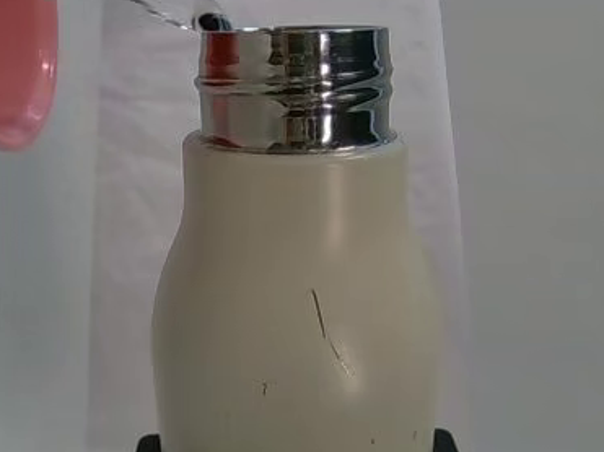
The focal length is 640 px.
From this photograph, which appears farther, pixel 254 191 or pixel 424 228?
pixel 424 228

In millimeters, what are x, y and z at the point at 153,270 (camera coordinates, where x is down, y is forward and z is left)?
(38, 538, 126)

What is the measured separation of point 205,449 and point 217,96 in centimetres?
7.6

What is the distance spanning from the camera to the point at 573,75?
2.331ft

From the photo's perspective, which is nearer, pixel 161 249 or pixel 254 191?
pixel 254 191

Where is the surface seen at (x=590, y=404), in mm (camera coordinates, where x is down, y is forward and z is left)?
(200, 725, -323)

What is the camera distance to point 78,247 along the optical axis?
44.0 centimetres

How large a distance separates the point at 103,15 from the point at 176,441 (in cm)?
53.7

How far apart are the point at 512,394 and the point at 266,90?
2.273 ft

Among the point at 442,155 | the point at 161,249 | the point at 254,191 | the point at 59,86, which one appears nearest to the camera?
the point at 254,191

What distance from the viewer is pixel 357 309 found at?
0.129m

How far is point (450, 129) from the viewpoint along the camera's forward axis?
1.940ft

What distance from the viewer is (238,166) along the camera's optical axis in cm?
12.4

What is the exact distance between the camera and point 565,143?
0.715 m

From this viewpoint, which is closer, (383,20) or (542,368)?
(383,20)

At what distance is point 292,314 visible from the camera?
0.127m

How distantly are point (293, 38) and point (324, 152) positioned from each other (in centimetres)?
2.2

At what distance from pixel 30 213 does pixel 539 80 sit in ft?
1.844

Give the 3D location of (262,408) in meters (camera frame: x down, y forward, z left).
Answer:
(0.038, 0.132, 0.008)

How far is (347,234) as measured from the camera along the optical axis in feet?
0.414

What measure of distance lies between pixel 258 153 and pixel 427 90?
1.642 ft

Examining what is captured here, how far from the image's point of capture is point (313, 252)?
0.125m

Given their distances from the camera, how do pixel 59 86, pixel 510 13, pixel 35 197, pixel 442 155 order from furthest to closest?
1. pixel 510 13
2. pixel 442 155
3. pixel 59 86
4. pixel 35 197
